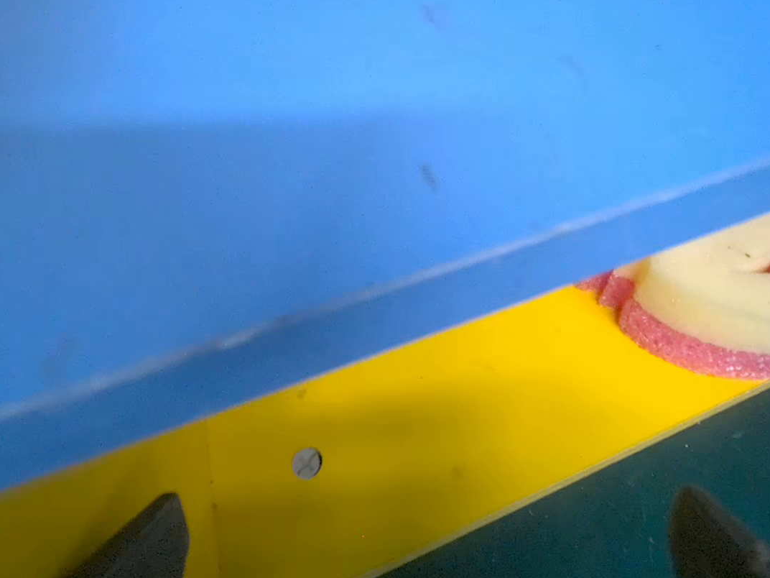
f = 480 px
Looking down the gripper's axis, how far ahead of the tips is the smiley sponges near (x=753, y=295)? A rough figure will do. Don't use digits.

Seventy-three millimetres

hmm, the smiley sponges near (x=753, y=295)... left of my hand or right?

Right

